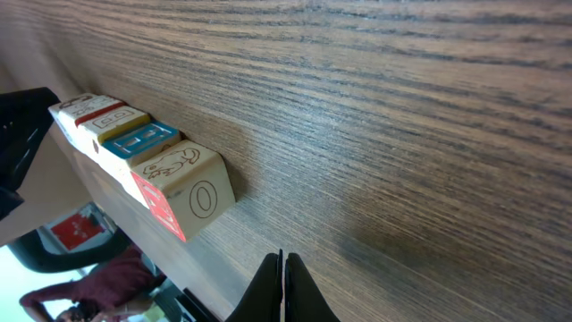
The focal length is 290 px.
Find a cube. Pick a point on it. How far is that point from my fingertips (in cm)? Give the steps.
Where the fingertips would meet: pixel (282, 266), depth ≈ 9.5 cm
Cube: pixel (181, 179), depth ≈ 11.6 cm
Ahead = object depth - fingertip depth = 11.6 - 9.5 = 2.1 cm
Right of the fingertips ≈ -4.0 cm
Down from the fingertips ≈ -2.7 cm
Straight-line distance = sqrt(ahead^2 + right^2 + down^2) = sqrt(2.1^2 + (-4.0)^2 + (-2.7)^2) = 5.3 cm
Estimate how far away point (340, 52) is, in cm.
6.5
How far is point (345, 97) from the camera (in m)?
0.070
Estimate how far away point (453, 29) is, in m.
0.049
